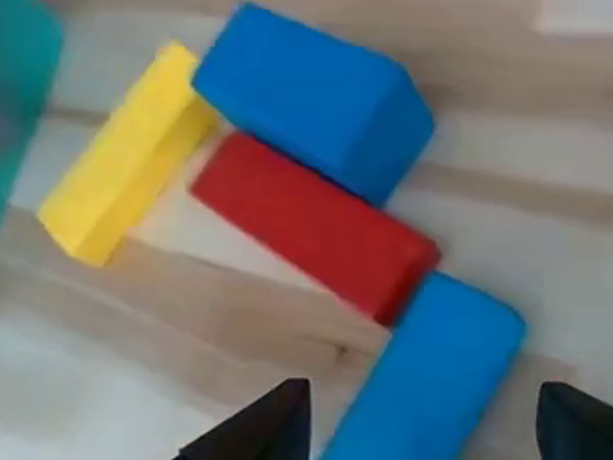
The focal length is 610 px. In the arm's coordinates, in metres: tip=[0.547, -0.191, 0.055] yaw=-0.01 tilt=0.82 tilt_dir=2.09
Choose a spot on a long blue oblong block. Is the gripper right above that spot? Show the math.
Long blue oblong block: at (410, 429)
Spot straight below the gripper: (476, 422)
Gap right in the picture: about -0.013 m
Gap up in the picture: about -0.001 m
Picture right, in the arm's axes = (cos(yaw), sin(yaw)) = (cos(-0.01), sin(-0.01)) = (1.000, -0.010)
Picture up, in the arm's axes = (-sin(yaw), cos(yaw)) = (0.010, 1.000)
Move = gap right * picture right + gap up * picture up = -0.013 * (1.000, -0.010) + (-0.001) * (0.010, 1.000) = (-0.013, -0.001) m
Goal = tip + move = (0.547, -0.191) + (-0.013, -0.001) = (0.534, -0.192) m
Length of the move = sqrt((-0.013)^2 + (-0.001)^2) = 0.013 m
Lined up (within 0.02 m)? 0.013 < 0.02, so yes
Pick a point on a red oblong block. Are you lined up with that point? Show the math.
Red oblong block: at (313, 227)
Spot straight below the gripper: (476, 422)
Gap right in the picture: about -0.038 m
Gap up in the picture: about 0.052 m
Picture right, in the arm's axes = (cos(yaw), sin(yaw)) = (cos(-0.01), sin(-0.01)) = (1.000, -0.010)
Picture up, in the arm's axes = (-sin(yaw), cos(yaw)) = (0.010, 1.000)
Move = gap right * picture right + gap up * picture up = -0.038 * (1.000, -0.010) + 0.052 * (0.010, 1.000) = (-0.037, 0.052) m
Goal = tip + move = (0.547, -0.191) + (-0.037, 0.052) = (0.510, -0.139) m
Length of the move = sqrt((-0.037)^2 + 0.052^2) = 0.064 m
Lined up (within 0.02 m)? 0.064 >= 0.02, so no
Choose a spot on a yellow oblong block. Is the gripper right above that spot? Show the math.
Yellow oblong block: at (124, 152)
Spot straight below the gripper: (476, 422)
Gap right in the picture: about -0.106 m
Gap up in the picture: about 0.091 m
Picture right, in the arm's axes = (cos(yaw), sin(yaw)) = (cos(-0.01), sin(-0.01)) = (1.000, -0.010)
Picture up, in the arm's axes = (-sin(yaw), cos(yaw)) = (0.010, 1.000)
Move = gap right * picture right + gap up * picture up = -0.106 * (1.000, -0.010) + 0.091 * (0.010, 1.000) = (-0.105, 0.092) m
Goal = tip + move = (0.547, -0.191) + (-0.105, 0.092) = (0.442, -0.099) m
Length of the move = sqrt((-0.105)^2 + 0.092^2) = 0.140 m
Lined up (within 0.02 m)? 0.140 >= 0.02, so no
